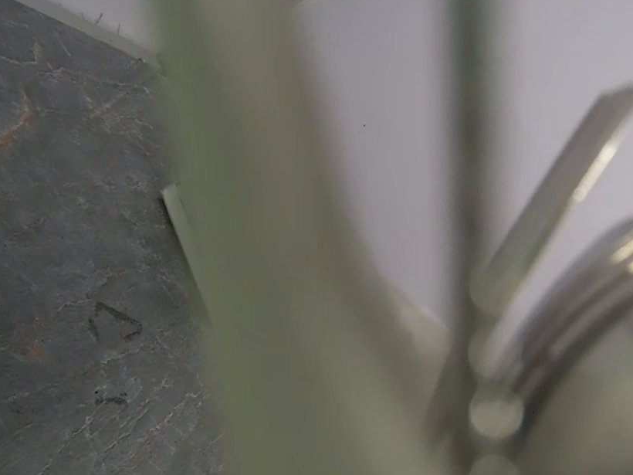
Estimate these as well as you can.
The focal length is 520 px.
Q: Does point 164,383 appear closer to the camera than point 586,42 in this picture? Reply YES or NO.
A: YES
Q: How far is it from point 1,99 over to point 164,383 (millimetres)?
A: About 241 mm
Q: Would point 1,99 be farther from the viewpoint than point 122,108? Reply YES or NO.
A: NO
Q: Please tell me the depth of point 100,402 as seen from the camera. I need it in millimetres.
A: About 417 mm
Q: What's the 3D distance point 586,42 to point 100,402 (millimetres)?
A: About 609 mm
